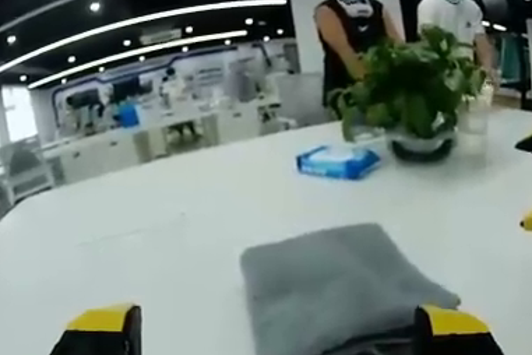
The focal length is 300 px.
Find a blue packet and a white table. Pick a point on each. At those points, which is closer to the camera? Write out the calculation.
Blue packet: pixel (338, 160), depth: about 62.4 cm
White table: pixel (137, 267), depth: about 39.2 cm
Compare the depths: 39.2 < 62.4
Closer to the camera: white table
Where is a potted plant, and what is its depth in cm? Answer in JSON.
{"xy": [415, 92], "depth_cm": 54.1}
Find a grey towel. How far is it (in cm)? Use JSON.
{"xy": [340, 298], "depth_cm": 21.7}
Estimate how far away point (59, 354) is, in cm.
6.2
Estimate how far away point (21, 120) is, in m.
3.998
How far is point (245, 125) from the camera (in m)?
2.845
